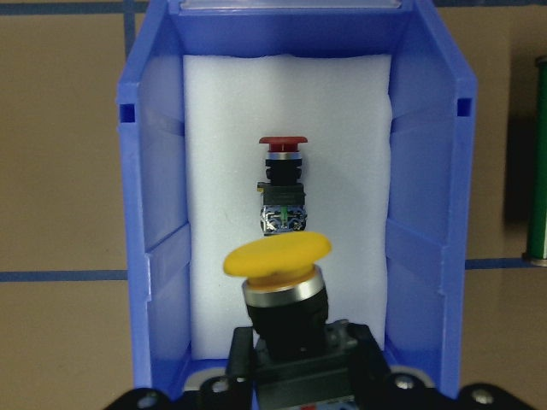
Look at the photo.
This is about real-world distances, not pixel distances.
Q: distance between pixel (298, 295) and pixel (208, 252)? 21 centimetres
Q: distance between pixel (390, 284) and pixel (281, 278)? 22 centimetres
Q: distance between pixel (398, 116) and pixel (475, 138)? 10 centimetres
Tell me the distance from the camera to pixel (398, 116). 32 centimetres
Farther one, pixel (281, 278) or pixel (390, 284)? Pixel (390, 284)
Tell me the distance from the viewpoint to pixel (169, 101). 29 centimetres
